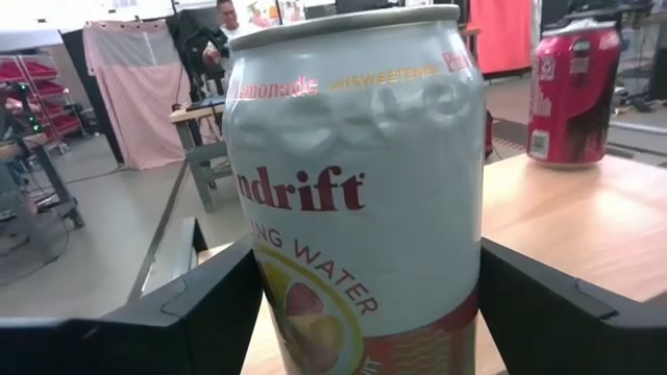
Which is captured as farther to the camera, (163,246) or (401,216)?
(163,246)

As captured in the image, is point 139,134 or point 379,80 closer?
point 379,80

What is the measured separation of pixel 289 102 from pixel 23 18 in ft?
21.096

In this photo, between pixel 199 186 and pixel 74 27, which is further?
pixel 74 27

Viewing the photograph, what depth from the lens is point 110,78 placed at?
375.8 centimetres

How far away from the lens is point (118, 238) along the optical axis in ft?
8.368

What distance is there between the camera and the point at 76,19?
441.3 cm

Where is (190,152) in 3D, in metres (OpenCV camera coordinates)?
(-1.112, -0.289, 2.560)

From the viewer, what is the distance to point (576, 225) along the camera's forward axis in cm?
24.2

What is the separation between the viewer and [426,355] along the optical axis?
81 mm

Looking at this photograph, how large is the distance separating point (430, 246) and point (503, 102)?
462.6 cm

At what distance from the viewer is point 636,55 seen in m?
3.599

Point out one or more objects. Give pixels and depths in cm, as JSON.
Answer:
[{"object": "can wall", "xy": [359, 198], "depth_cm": 6.5}]

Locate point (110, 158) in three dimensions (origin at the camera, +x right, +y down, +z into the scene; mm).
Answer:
(-3291, -463, 4885)

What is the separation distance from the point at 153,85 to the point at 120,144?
825 millimetres

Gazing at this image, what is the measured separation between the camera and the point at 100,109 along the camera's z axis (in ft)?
13.299

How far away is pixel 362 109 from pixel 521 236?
226 millimetres

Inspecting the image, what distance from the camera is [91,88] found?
3962 millimetres
